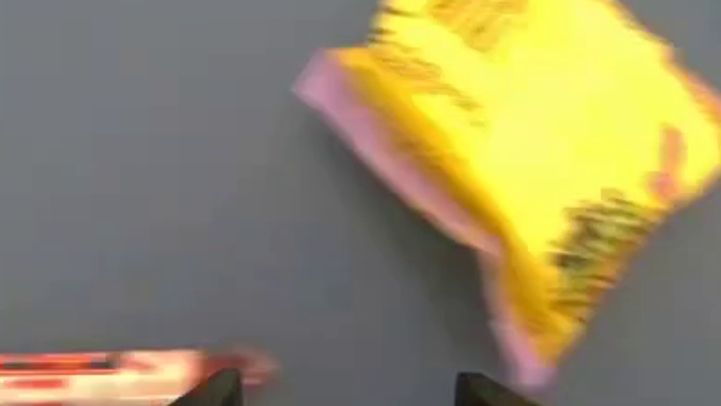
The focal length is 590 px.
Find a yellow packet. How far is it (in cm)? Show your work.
Position in the image: (539, 115)
Edge pixels: (374, 19), (634, 252)
Size in the image = √((634 - 374)² + (252 - 19)²) = 349 px
Physical size ≈ 6.4 cm
Distance from the camera = focal length · physical size / size in the image = 590 · 6.4 / 349 = 10.8 cm
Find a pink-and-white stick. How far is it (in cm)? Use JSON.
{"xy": [40, 383], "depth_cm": 12.3}
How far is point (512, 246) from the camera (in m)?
0.101
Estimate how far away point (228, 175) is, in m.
0.132
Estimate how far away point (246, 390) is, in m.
0.129
